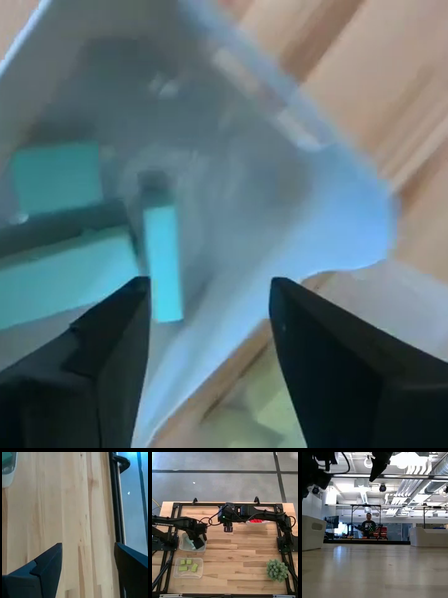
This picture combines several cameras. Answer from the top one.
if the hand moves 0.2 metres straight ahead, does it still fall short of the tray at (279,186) no
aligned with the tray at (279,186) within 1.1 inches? no
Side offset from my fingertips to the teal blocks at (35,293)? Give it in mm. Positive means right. -82
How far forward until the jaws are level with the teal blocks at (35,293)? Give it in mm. 78
